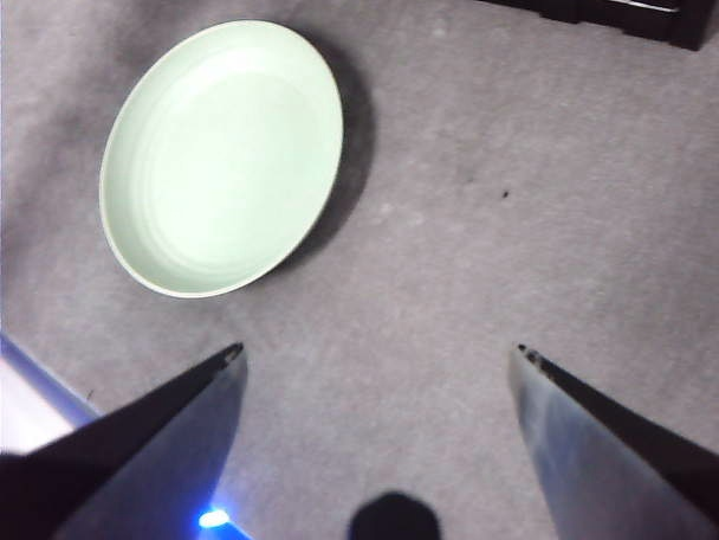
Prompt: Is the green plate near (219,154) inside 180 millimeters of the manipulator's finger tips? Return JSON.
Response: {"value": false}

